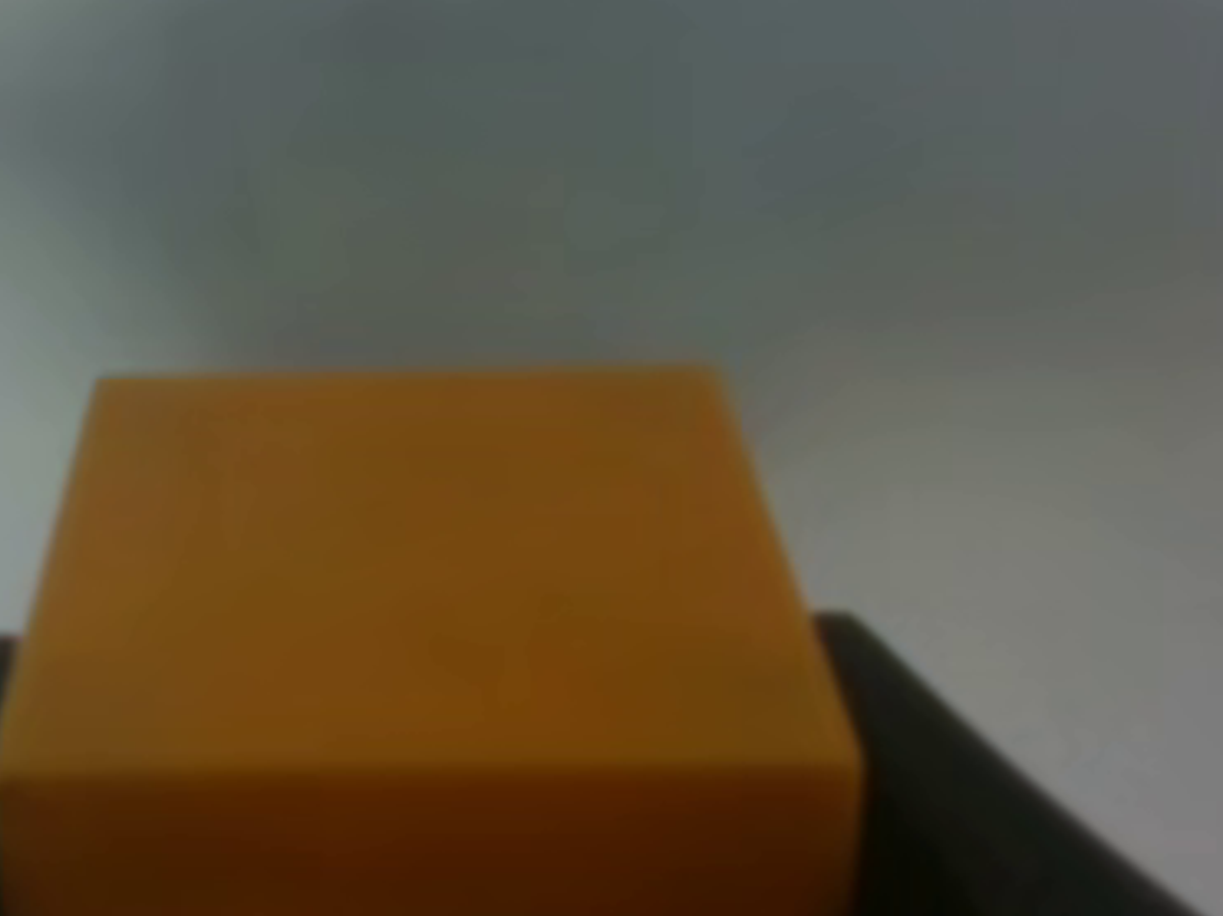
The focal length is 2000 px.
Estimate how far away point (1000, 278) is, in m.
0.17
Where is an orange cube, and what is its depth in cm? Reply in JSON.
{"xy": [426, 700], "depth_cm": 10.7}
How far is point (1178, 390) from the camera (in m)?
0.17
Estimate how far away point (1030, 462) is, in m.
0.17
